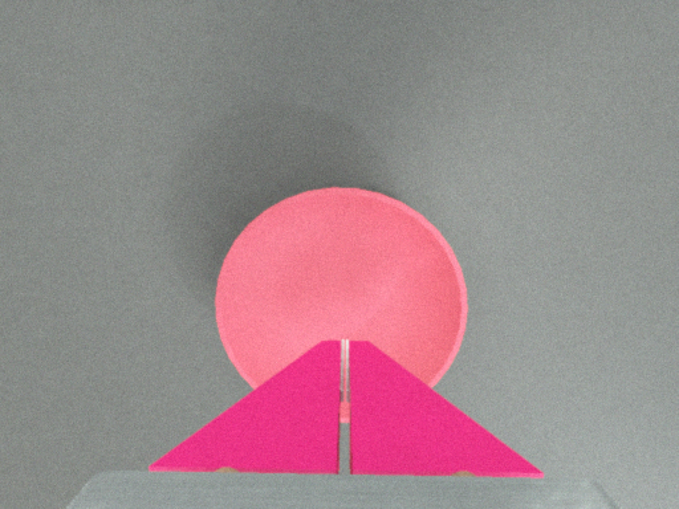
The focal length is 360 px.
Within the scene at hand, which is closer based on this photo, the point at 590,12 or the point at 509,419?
the point at 590,12

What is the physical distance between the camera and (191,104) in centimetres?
19.5

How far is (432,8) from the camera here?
0.592 feet

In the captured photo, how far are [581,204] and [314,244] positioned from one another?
149 mm

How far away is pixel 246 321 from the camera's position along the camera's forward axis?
208mm

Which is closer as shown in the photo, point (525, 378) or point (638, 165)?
point (638, 165)

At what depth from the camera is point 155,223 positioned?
0.693 ft

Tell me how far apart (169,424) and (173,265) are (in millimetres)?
112

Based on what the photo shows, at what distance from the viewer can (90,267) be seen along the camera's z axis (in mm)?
219

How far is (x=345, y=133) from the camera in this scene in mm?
196

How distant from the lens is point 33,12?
18.6cm

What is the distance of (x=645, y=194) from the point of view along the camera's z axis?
0.199m

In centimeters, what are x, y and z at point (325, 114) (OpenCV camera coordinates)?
(-0.7, -7.5, 19.4)

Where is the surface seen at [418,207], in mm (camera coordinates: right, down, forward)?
(44, -26, 204)

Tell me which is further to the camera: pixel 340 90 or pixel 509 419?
pixel 509 419

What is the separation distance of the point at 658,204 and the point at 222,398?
0.283 meters

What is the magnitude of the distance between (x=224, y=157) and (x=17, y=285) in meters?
0.154
